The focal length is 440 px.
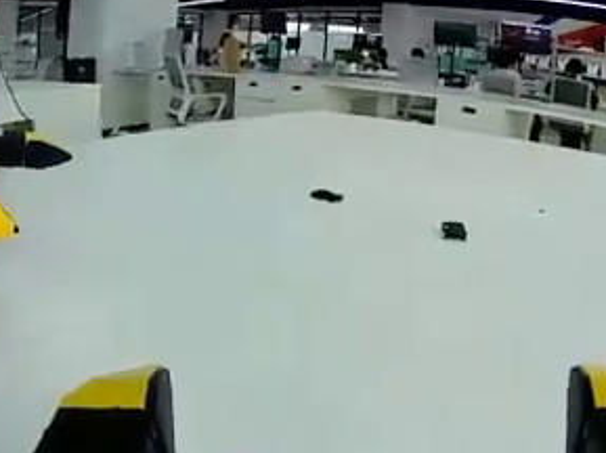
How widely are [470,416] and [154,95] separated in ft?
13.839

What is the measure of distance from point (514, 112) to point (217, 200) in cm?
224.0

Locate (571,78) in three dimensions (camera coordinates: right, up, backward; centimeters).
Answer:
(251.0, 137.8, -345.7)

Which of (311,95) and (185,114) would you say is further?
(185,114)

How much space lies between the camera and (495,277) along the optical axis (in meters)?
0.308

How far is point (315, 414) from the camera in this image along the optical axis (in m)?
0.187

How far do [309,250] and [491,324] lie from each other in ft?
0.510

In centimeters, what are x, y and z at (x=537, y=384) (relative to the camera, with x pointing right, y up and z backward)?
(11.6, -8.5, -19.4)

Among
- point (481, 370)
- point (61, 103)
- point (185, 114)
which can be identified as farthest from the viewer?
point (185, 114)

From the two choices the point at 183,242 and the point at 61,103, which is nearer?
the point at 183,242

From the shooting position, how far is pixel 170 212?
1.380ft

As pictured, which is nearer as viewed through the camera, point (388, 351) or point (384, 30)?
point (388, 351)

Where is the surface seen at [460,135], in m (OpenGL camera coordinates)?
(0.355, 0.206, -0.946)

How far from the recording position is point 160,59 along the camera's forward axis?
4.058 metres

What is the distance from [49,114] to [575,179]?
2157mm

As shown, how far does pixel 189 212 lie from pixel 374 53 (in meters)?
4.785

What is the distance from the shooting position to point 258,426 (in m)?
0.179

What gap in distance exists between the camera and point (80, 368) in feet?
0.665

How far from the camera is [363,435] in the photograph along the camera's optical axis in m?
0.175

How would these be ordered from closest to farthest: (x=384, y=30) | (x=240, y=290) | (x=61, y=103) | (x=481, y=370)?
(x=481, y=370) < (x=240, y=290) < (x=61, y=103) < (x=384, y=30)

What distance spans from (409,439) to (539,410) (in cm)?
6.6

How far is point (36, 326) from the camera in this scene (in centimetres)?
23.0

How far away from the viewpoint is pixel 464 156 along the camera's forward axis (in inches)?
28.12
